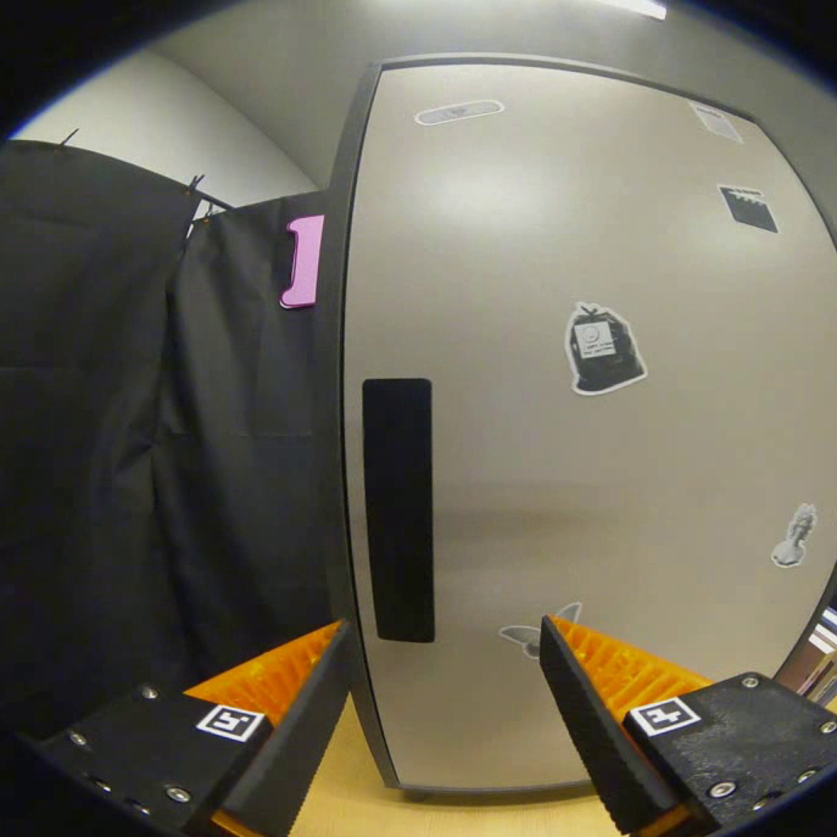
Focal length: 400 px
which direction does the black-bag sticker need to be dragged to reach the long black vertical recessed handle, right or left? Left
Quick one: the long black vertical recessed handle narrower than 2cm? Write 1 for yes and 0 for no. 0
Compared with the long black vertical recessed handle, is the black-bag sticker down or up in the picture? Up
